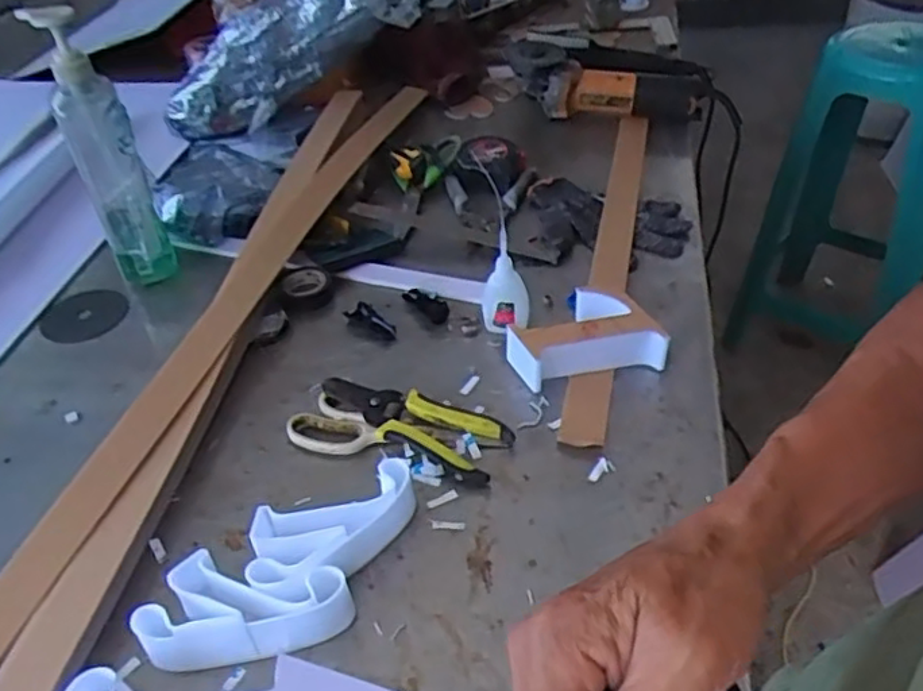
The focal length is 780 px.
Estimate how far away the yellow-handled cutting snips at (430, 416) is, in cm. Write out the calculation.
Edges: (322, 393), (514, 432)
True span ~ 16.9 cm
Span in pixels = sqrt((514 - 322)**2 + (432 - 393)**2) = 196 px
Distance from the camera = focal length * true span / span in pixels = 780 * 16.9 / 196 = 67.3 cm
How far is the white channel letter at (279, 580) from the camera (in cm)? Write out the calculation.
Edges: (129, 624), (413, 515)
True span ~ 21.5 cm
Span in pixels = sqrt((413 - 129)**2 + (624 - 515)**2) = 304 px
Distance from the camera = focal length * true span / span in pixels = 780 * 21.5 / 304 = 55.2 cm
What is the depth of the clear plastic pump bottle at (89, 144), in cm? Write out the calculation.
Edges: (43, 7), (160, 282)
True span ~ 30.5 cm
Span in pixels = sqrt((160 - 43)**2 + (282 - 7)**2) = 299 px
Distance from the camera = focal length * true span / span in pixels = 780 * 30.5 / 299 = 79.6 cm
